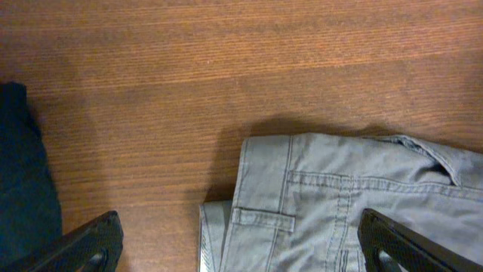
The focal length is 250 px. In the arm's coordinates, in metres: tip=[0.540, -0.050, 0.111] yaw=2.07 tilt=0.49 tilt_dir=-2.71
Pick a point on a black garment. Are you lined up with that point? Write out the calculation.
Black garment: at (31, 219)
Going straight down, the gripper lands at: (236, 184)
Error right in the picture: about -0.144 m
Error up in the picture: about -0.023 m
Picture right, in the arm's axes = (cos(yaw), sin(yaw)) = (cos(2.07), sin(2.07)) = (-0.479, 0.878)
Picture up, in the arm's axes = (-sin(yaw), cos(yaw)) = (-0.878, -0.479)
Move = error right * picture right + error up * picture up = -0.144 * (-0.479, 0.878) + (-0.023) * (-0.878, -0.479) = (0.089, -0.115) m
Target = tip + move = (0.540, -0.050) + (0.089, -0.115) = (0.629, -0.165) m
Distance to move = sqrt(0.089^2 + (-0.115)^2) = 0.145 m
Lined up (within 0.02 m)? 0.145 >= 0.02, so no
